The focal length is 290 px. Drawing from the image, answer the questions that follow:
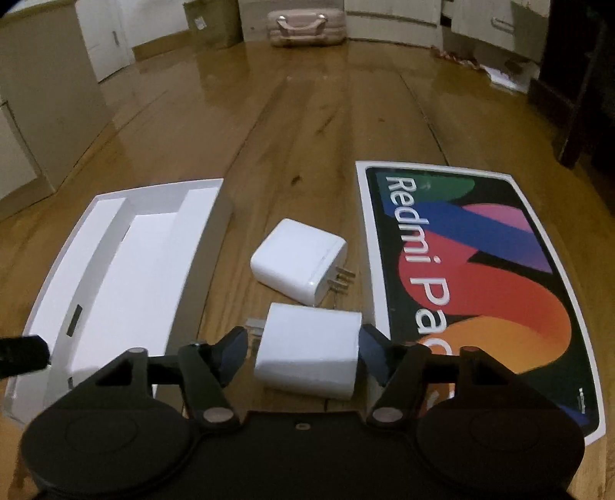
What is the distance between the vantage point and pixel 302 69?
0.584 meters

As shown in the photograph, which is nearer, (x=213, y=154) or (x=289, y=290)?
(x=289, y=290)

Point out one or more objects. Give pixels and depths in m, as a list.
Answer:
- pink suitcase (303, 23): 0.707 m
- white tray box (115, 269): 0.238 m
- Redmi Pad box lid (480, 277): 0.165 m

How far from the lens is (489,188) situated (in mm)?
220

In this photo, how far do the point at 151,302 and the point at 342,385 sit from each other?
13.7 cm

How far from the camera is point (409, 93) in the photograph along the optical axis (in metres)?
0.474

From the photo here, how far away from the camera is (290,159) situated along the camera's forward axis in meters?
0.327

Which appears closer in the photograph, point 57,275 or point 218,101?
point 57,275

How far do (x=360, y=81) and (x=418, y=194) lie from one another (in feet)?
1.483

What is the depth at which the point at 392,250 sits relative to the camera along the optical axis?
0.182 meters

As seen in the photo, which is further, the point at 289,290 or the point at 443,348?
the point at 289,290

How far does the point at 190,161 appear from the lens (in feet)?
1.129

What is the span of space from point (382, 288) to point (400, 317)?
0.021m

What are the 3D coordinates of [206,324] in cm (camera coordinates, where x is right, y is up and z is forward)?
(-7.3, -4.3, 20.4)

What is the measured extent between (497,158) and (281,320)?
15.28 inches

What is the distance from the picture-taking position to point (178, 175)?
326 millimetres

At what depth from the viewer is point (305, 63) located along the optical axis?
2.053 ft

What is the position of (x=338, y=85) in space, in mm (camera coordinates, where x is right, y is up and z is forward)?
(70, 366, 492)
